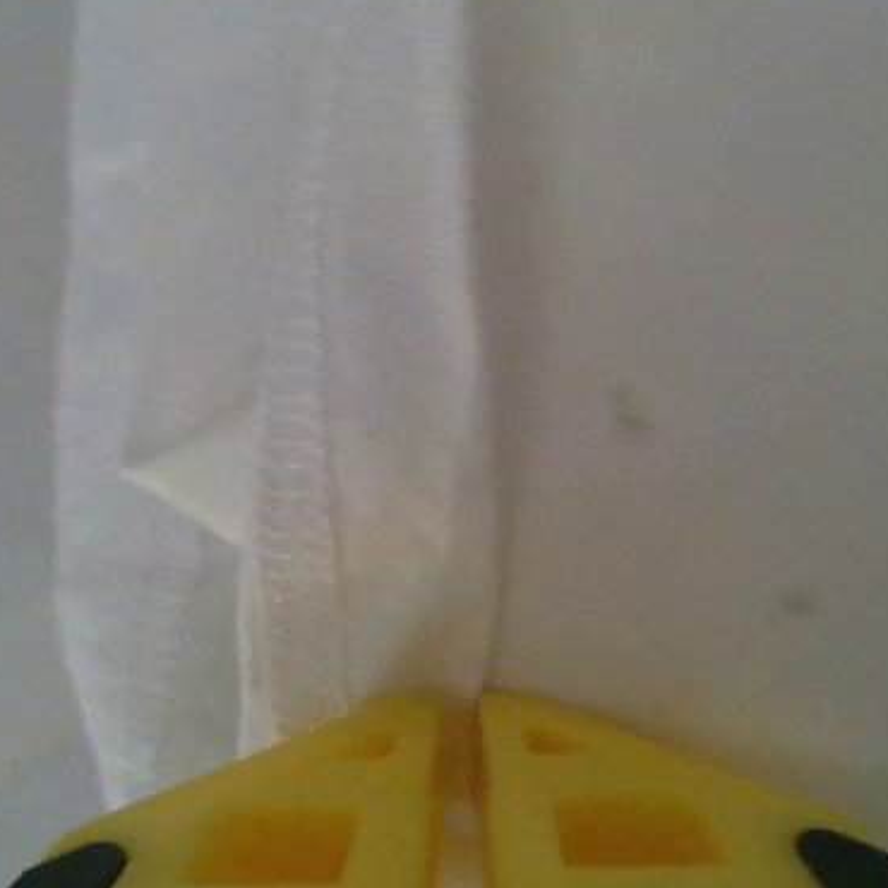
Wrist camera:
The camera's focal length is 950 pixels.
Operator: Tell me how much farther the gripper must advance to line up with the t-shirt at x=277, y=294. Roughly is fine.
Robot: About 2 centimeters
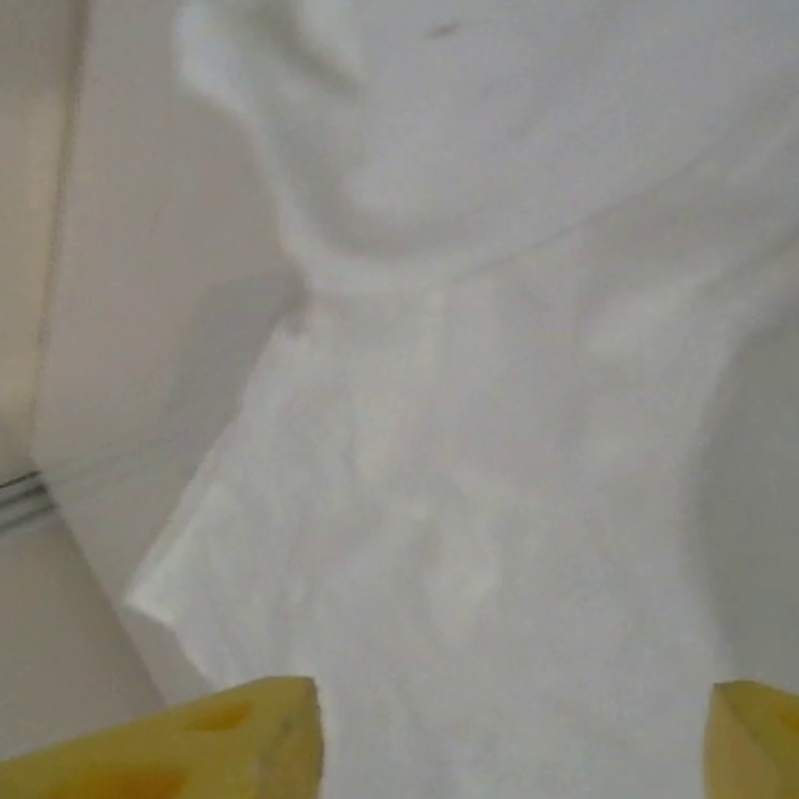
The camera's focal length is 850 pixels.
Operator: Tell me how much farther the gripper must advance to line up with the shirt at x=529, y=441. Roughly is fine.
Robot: About 14 centimeters
